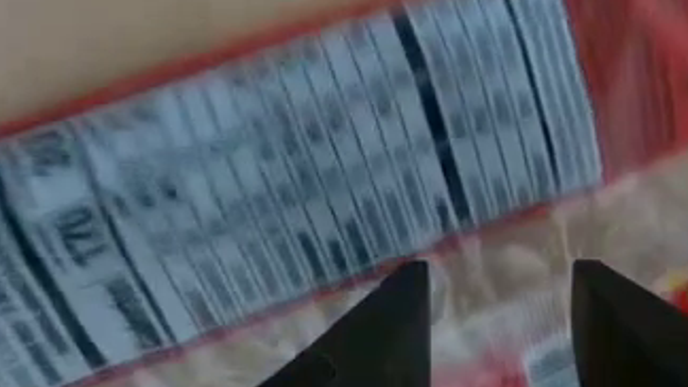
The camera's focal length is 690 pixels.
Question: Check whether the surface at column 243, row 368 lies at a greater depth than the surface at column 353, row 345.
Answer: yes

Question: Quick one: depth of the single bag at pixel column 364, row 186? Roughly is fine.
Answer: ~120mm

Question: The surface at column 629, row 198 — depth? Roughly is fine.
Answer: ~130mm

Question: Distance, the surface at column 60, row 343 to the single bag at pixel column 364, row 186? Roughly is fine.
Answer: ~56mm

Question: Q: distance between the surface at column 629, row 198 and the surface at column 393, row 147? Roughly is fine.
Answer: ~50mm

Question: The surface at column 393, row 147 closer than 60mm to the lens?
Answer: no

